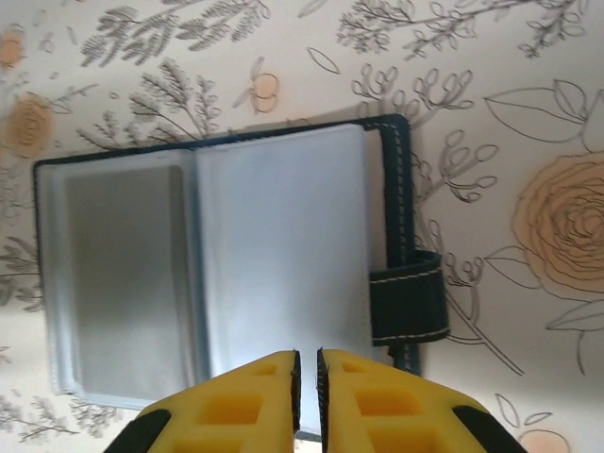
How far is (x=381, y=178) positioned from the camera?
0.368ft

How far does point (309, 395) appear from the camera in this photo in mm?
116

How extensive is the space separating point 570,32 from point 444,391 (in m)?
0.099

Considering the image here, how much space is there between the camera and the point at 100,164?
13.9cm

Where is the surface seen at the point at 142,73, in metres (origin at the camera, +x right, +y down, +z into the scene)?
(-0.064, -0.061, 0.145)

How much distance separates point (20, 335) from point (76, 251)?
70 millimetres

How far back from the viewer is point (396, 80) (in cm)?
11.4

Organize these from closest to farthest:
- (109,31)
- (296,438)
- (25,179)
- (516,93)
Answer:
(516,93) < (296,438) < (109,31) < (25,179)

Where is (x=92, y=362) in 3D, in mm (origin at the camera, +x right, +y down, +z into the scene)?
(-85, 55, 146)

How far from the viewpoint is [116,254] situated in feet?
0.453

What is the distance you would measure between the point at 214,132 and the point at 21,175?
10.6 centimetres

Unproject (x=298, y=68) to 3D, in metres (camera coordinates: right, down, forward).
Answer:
(-0.002, -0.053, 0.124)

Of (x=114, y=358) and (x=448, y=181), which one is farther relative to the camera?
(x=114, y=358)

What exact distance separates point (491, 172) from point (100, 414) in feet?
0.600

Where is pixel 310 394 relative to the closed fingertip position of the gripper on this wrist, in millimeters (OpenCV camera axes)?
(1, 18, 23)

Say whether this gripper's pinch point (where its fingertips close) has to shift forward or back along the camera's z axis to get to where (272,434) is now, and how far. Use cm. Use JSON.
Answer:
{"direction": "back", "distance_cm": 3.7}

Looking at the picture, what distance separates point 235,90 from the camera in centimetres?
13.2

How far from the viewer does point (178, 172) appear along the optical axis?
0.128 meters

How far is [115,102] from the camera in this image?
0.151 metres

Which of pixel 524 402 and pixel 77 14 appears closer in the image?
pixel 524 402

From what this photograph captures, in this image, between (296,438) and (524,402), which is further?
(296,438)

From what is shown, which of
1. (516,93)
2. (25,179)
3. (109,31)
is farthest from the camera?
(25,179)

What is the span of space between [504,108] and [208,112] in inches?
3.88

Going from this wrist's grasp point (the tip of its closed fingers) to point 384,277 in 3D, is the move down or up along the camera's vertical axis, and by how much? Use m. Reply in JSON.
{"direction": "up", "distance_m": 0.021}

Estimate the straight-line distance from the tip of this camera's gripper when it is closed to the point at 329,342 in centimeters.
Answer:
2.1

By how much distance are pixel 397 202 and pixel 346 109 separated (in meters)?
0.035

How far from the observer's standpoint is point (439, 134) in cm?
11.0
